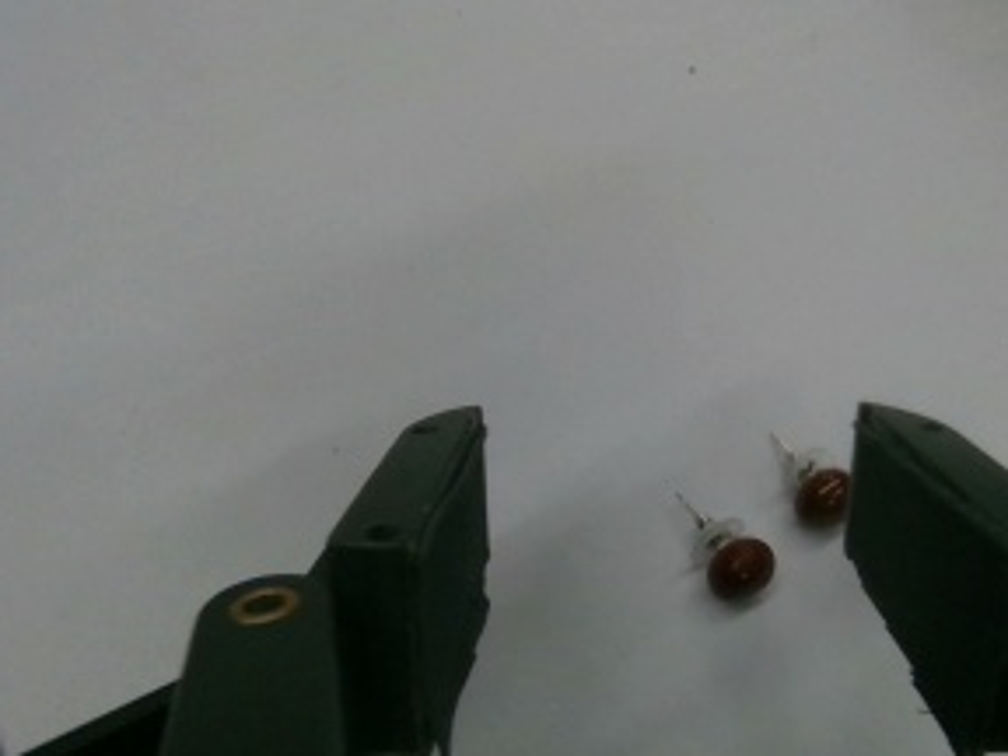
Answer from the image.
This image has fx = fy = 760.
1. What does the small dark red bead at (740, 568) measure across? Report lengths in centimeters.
1.0 centimeters
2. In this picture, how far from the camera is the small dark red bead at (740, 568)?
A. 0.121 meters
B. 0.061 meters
A. 0.121 meters
